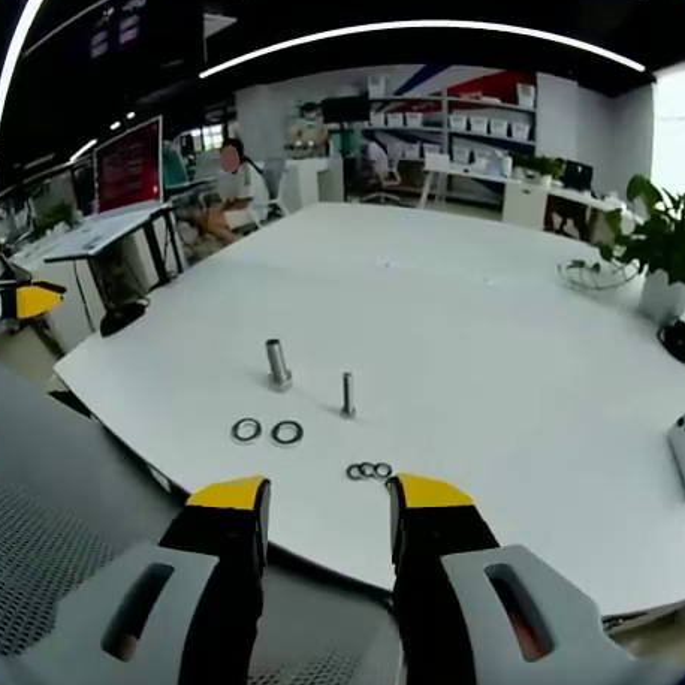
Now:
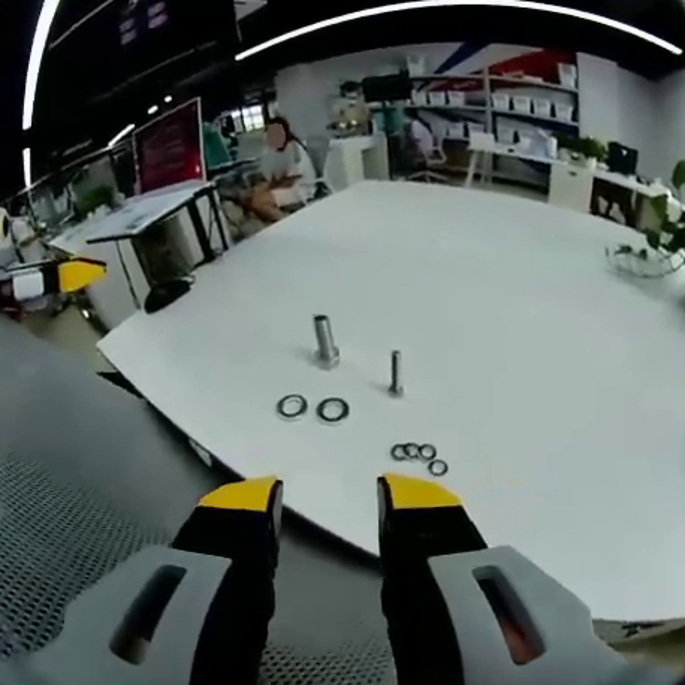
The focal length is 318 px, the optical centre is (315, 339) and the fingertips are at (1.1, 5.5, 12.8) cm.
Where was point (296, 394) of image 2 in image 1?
[251, 417]
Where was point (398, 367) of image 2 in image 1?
[350, 389]
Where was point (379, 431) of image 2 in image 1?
[333, 452]
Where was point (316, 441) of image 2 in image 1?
[271, 464]
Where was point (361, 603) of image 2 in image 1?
[331, 621]
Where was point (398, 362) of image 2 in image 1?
[350, 384]
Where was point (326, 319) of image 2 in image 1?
[278, 343]
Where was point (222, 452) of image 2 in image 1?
[179, 477]
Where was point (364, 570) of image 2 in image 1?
[328, 588]
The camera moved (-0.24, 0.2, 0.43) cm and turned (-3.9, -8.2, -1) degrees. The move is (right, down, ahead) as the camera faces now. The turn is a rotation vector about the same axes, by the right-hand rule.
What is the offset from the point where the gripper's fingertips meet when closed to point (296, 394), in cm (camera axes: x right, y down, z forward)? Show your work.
In image 1: (251, 417)
Lens distortion: small
Corrected for the turn = (251, 417) rotated by (3.9, 8.2, 1) degrees = (297, 392)
Shift in y = 392 - 394 = -2 px, too small to triangulate
Depth by eye ≈ 37.2 cm
Right of the camera = (x - centre x) · depth / focal length = (296 - 315) · 37.2 / 318 = -2.2 cm
Down from the camera = (y - centre y) · depth / focal length = (394 - 339) · 37.2 / 318 = 6.4 cm
From the fingertips = (right, down, depth) - fingertips = (-2.2, 6.4, 37.2) - (1.1, 5.5, 12.8) = (-3.3, 0.9, 24.4) cm
If I closed now, would that point be between the fingertips? no
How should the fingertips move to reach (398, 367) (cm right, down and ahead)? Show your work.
In image 1: (350, 389)
Lens distortion: small
Corrected for the turn = (350, 389) rotated by (3.9, 8.2, 1) degrees = (396, 369)
Shift in x = 396 - 398 = -2 px, too small to triangulate
Depth by eye ≈ 32.5 cm
Right of the camera ≈ 8.8 cm
Down from the camera ≈ 2.9 cm
From the fingertips = (right, down, depth) - fingertips = (8.8, 2.9, 32.5) - (1.1, 5.5, 12.8) = (7.7, -2.6, 19.7) cm
If I closed now, would that point be between the fingertips? no
